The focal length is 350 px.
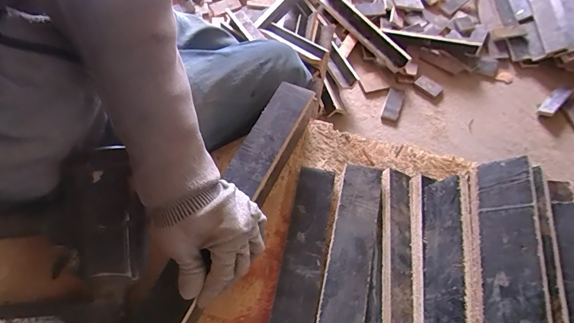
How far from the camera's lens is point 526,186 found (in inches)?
15.25

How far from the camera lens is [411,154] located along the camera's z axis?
55.4cm

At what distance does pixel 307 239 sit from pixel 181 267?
170 mm

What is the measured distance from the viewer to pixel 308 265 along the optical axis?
1.423 ft

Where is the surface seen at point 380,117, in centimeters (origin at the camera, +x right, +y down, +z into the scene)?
(34.3, -16.1, 140.6)

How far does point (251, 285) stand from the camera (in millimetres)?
425

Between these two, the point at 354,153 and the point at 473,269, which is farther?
the point at 354,153

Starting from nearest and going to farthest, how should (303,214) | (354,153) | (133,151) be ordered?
(133,151) < (303,214) < (354,153)

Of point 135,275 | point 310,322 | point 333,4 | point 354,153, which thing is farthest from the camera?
point 333,4

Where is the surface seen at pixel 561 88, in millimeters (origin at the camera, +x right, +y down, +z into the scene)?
(982, -256, 1426)

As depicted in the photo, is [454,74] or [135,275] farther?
[454,74]

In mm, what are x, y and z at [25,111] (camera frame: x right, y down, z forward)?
(-249, -48, 316)

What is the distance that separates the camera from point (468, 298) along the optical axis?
1.135ft

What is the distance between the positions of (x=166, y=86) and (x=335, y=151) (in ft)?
0.945

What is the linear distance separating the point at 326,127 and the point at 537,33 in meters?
1.298

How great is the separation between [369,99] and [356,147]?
0.921 m

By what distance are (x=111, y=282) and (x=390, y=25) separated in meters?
1.511

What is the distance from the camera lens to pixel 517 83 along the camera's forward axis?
4.806ft

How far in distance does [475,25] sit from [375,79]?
0.478 metres

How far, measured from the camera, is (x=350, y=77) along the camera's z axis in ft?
4.543

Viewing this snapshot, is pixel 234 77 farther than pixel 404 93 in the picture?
No

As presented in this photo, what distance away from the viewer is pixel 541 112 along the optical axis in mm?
1367

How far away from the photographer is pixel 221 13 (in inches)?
61.91
